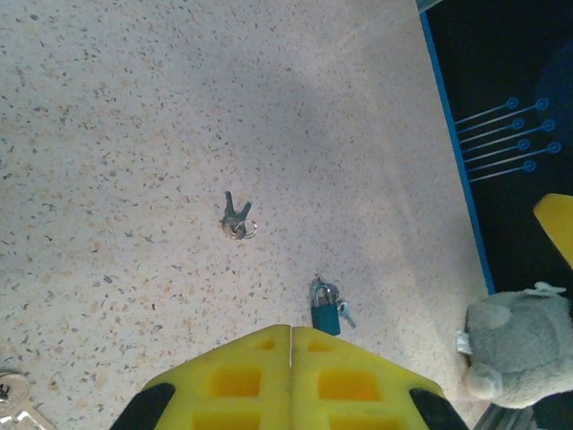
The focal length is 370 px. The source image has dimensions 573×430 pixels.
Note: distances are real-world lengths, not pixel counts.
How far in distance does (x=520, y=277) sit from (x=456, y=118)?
0.300 m

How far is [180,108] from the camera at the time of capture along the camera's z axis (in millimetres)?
247

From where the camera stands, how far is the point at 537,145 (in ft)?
1.957

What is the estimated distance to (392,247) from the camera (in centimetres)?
40.8

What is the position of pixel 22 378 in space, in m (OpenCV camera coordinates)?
(-0.113, 0.070, 0.158)

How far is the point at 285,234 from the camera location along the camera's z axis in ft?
0.963

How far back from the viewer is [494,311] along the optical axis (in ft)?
1.611

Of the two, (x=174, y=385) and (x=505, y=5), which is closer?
(x=174, y=385)

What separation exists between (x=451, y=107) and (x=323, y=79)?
1.345 feet

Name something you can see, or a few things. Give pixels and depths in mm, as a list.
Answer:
- little key (344,313): 321 mm

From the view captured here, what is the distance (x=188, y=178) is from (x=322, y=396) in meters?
0.194

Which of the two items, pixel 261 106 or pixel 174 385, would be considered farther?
pixel 261 106

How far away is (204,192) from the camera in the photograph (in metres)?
0.247

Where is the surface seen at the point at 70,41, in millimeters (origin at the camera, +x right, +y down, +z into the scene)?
(-121, -97, 203)

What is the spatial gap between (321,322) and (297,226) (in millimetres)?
77

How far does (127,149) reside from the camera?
0.215 meters

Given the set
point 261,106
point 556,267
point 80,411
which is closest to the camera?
point 80,411

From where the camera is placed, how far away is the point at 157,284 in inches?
8.33
